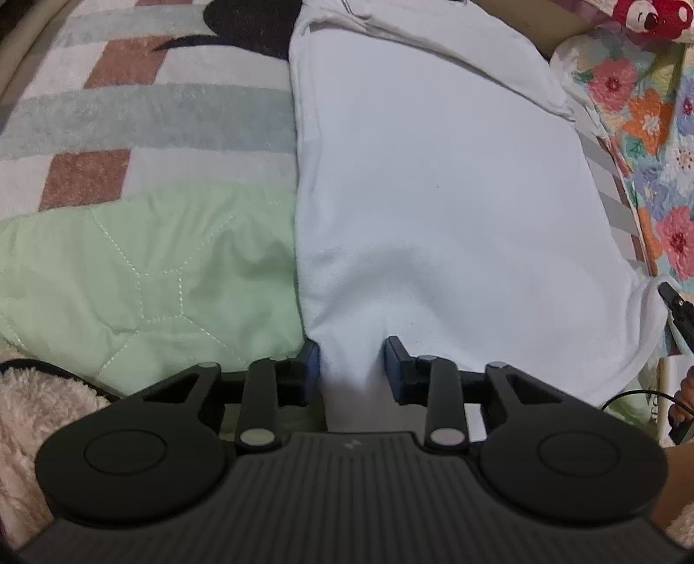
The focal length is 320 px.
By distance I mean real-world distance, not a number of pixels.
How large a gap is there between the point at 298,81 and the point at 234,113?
0.06 m

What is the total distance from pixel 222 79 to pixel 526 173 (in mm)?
316

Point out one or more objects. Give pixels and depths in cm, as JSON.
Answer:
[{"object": "white garment", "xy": [433, 173], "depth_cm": 25.2}, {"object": "green quilt", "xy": [143, 269], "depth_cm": 14.4}, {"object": "checked blanket", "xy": [130, 108], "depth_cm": 17.4}]

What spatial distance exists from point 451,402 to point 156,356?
135 millimetres

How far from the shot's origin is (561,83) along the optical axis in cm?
48.7

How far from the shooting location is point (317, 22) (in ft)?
0.82

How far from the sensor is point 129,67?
0.18 meters

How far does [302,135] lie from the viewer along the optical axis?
212mm

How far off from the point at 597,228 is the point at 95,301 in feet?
1.73

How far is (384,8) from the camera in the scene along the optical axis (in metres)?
0.29

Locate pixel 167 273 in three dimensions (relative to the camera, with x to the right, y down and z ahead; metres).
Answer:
(-0.093, 0.002, 0.148)

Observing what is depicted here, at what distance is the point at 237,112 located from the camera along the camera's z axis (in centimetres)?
20.6

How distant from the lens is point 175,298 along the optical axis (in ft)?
0.48

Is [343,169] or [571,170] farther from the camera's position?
[571,170]

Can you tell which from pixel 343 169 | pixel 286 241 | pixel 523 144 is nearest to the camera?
pixel 286 241

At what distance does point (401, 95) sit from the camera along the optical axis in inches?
10.57

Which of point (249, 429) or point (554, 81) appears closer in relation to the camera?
point (249, 429)

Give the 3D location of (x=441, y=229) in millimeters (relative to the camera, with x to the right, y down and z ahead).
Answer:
(66, -28, 227)
